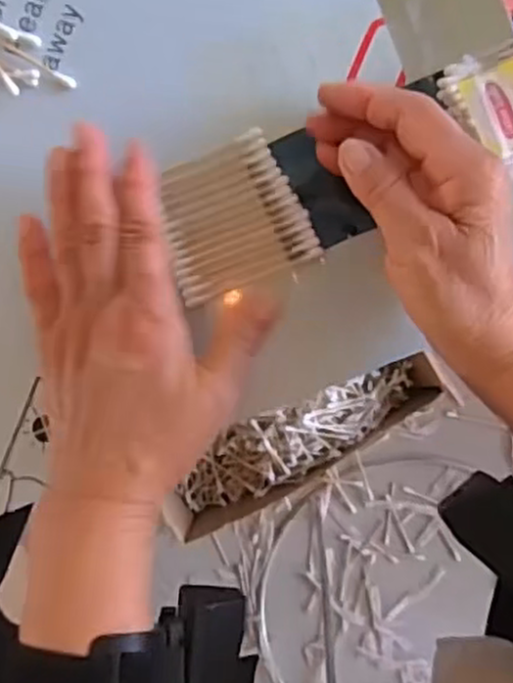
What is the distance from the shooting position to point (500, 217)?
0.952 feet

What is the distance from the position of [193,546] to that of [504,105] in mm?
661

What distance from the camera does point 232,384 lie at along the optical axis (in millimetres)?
324

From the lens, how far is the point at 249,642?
875 mm

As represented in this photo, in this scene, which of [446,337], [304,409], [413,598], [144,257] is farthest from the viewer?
[413,598]

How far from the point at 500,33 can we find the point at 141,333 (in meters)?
0.224

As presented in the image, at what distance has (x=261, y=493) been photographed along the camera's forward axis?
0.811m

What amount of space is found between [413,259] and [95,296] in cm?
14.2

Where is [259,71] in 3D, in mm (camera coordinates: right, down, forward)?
(2, -134, 353)

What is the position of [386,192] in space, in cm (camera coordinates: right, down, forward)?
(5.4, -6.3, 30.1)

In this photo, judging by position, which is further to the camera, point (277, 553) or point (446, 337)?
point (277, 553)

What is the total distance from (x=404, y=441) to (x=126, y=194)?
0.574 m

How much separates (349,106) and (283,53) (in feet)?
0.183

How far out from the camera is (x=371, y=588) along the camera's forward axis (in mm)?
849

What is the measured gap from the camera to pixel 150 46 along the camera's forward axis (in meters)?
0.358

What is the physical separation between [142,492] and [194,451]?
0.090 ft

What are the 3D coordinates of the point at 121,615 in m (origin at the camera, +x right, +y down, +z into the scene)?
(-0.054, 0.109, 0.312)

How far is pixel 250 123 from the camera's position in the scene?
0.358 m

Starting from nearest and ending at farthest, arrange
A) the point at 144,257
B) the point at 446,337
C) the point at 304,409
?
1. the point at 446,337
2. the point at 144,257
3. the point at 304,409

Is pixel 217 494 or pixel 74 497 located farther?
pixel 217 494

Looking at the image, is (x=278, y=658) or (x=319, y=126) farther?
(x=278, y=658)

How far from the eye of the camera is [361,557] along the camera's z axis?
84.6 cm

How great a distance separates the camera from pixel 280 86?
1.158 feet
